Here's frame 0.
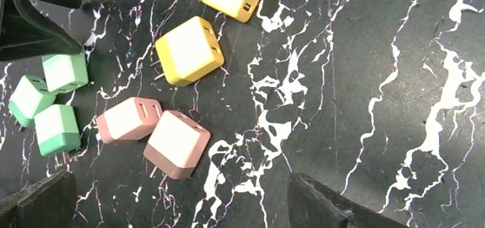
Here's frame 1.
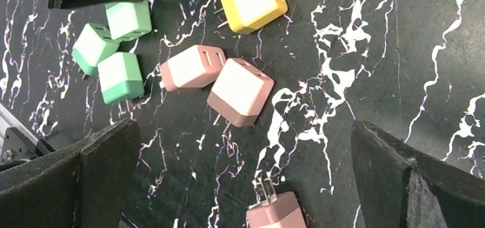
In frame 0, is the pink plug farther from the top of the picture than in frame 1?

yes

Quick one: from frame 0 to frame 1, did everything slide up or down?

up

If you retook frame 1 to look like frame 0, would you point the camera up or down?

up

